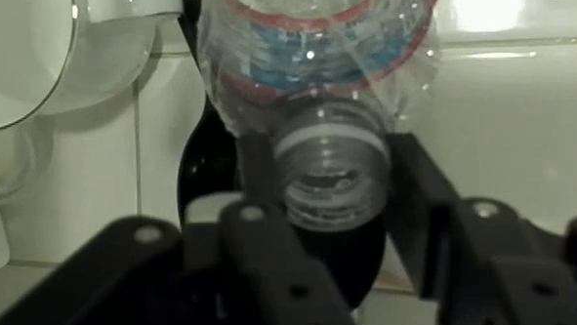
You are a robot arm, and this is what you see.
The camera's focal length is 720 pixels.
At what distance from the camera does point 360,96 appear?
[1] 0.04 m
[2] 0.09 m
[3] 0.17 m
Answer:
3
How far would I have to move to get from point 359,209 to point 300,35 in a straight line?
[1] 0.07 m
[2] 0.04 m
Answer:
2
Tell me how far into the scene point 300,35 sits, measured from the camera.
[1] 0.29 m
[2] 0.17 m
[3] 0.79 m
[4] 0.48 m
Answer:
2
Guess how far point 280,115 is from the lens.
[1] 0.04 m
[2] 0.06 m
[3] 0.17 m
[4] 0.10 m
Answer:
3
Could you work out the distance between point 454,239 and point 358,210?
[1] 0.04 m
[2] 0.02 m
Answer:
1
